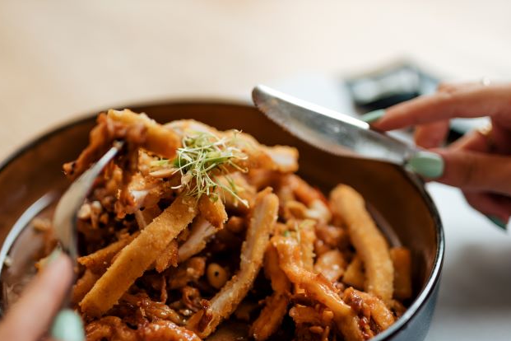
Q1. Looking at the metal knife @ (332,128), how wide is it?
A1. 1.9 cm.

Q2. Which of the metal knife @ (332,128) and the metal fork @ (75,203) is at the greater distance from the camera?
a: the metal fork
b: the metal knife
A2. b: the metal knife

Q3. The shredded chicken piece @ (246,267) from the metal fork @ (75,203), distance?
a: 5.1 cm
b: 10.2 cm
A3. b: 10.2 cm

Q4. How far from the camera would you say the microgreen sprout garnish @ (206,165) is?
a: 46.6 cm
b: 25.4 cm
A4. a: 46.6 cm

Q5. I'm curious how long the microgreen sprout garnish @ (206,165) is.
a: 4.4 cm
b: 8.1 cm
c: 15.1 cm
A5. a: 4.4 cm

